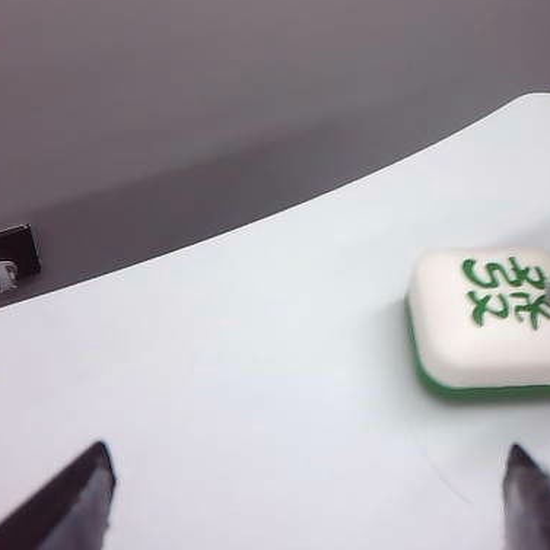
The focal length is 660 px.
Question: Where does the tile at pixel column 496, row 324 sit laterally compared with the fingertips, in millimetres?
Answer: right: 78

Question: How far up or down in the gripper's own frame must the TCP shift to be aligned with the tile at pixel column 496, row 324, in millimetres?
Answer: down: 161

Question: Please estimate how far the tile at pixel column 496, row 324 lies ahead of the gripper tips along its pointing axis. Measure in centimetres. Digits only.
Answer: 22.8

